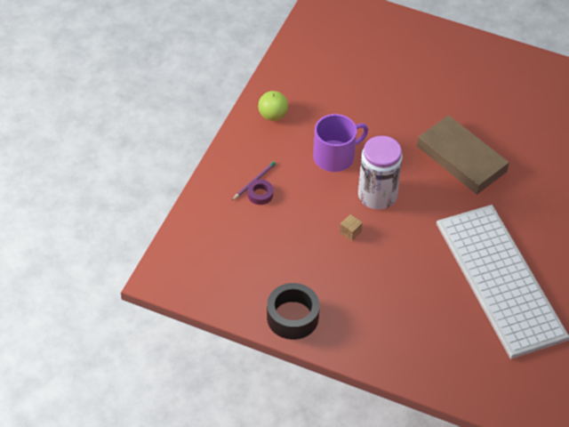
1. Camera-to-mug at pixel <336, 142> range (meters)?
approx. 3.18 m
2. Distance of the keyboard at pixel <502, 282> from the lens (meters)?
approx. 2.94 m
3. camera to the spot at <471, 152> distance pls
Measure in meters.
approx. 3.13 m
